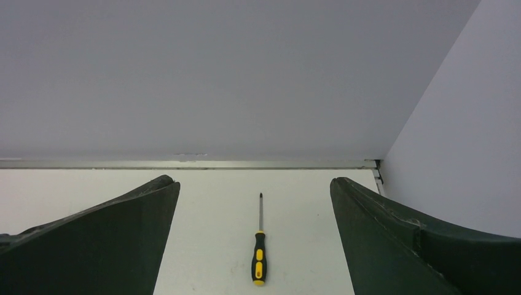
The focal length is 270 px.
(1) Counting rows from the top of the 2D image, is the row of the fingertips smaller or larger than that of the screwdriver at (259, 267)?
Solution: Smaller
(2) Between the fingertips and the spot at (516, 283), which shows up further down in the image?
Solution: The spot at (516, 283)
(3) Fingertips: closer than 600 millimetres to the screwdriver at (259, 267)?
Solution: Yes
